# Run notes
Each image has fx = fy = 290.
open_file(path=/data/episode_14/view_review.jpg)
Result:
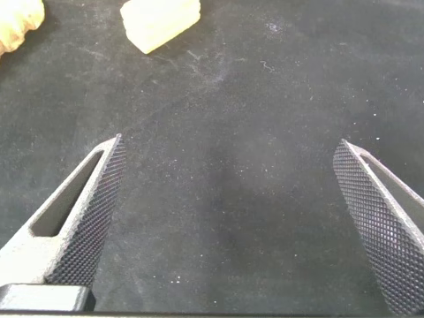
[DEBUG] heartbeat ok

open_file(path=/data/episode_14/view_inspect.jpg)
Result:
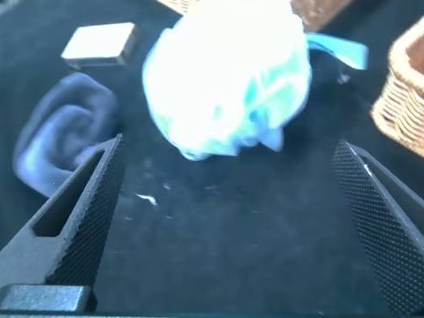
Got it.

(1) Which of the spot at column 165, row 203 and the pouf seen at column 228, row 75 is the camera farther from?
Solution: The spot at column 165, row 203
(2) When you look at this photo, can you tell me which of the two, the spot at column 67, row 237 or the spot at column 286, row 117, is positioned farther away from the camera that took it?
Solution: The spot at column 286, row 117
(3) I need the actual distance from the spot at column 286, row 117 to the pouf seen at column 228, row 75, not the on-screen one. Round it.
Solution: Around 0.05 m
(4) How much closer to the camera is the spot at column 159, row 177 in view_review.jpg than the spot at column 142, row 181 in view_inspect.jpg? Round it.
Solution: 0.08 m
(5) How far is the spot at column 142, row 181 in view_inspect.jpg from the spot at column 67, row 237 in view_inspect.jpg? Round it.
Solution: Around 0.21 m
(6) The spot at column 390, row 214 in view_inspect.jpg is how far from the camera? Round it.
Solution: Around 0.09 m
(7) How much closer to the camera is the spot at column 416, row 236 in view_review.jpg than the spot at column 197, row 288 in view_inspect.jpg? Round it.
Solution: 0.14 m
